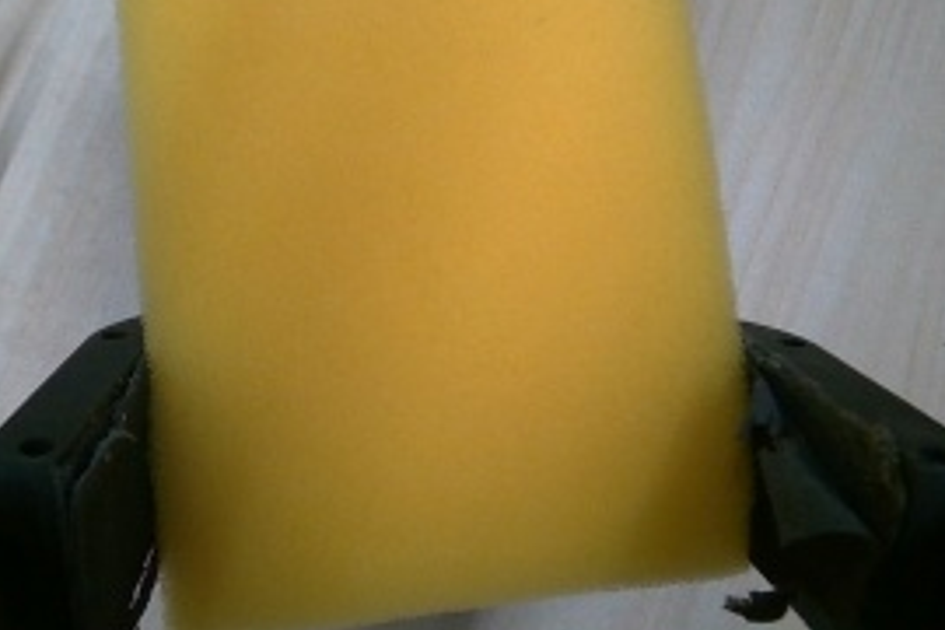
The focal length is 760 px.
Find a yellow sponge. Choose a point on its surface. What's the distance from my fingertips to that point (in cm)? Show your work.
Where the fingertips would meet: pixel (439, 376), depth ≈ 11.4 cm
Yellow sponge: pixel (442, 344), depth ≈ 8.4 cm
Ahead = object depth - fingertip depth = 8.4 - 11.4 = -3.0 cm
Right of the fingertips ≈ -0.2 cm
Down from the fingertips ≈ -0.5 cm
Distance = √(ahead² + right² + down²) = √((-3.0)² + (-0.2)² + (-0.5)²) = 3.0 cm
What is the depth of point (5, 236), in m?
0.156
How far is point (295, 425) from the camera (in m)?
0.084
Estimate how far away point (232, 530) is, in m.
0.084
